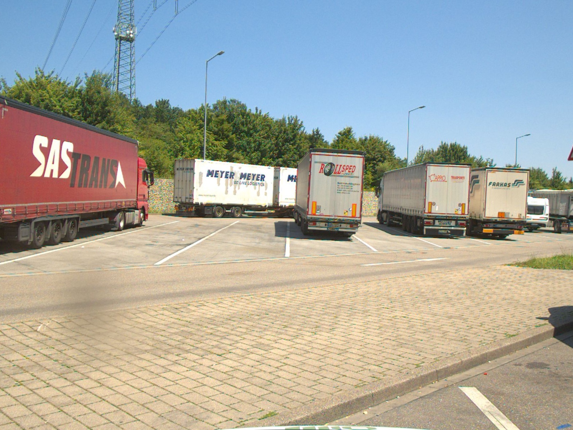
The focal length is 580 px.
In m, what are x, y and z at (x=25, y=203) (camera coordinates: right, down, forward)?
(-7.42, -0.32, 16.61)

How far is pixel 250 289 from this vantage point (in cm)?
1067

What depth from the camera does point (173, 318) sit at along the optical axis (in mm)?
7362

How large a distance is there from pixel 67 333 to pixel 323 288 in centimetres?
474

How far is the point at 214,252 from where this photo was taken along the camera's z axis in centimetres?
1918

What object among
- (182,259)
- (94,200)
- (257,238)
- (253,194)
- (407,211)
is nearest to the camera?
(182,259)

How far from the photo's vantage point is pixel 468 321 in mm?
7604

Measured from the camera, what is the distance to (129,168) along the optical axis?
2681 centimetres

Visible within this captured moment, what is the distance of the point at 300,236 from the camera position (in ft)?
92.1

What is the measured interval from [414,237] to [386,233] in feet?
8.73

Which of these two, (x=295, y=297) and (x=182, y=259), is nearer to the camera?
(x=295, y=297)

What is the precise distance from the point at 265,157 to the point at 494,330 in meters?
51.2

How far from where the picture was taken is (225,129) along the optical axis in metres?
55.8

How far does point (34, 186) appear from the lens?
56.1 feet

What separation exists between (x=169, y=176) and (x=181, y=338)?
43388 mm

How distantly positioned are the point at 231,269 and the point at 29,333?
8.43 meters

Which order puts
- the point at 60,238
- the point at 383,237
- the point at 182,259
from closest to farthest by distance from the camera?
the point at 182,259 → the point at 60,238 → the point at 383,237

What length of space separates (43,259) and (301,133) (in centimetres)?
4932

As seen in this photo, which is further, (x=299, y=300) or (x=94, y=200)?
(x=94, y=200)

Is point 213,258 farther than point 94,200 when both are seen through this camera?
No

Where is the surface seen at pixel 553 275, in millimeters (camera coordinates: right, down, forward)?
(6100, 1309, 13076)

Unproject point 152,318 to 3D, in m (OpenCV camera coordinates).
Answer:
(-1.68, 1.23, 7.29)

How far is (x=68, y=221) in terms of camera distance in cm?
1998
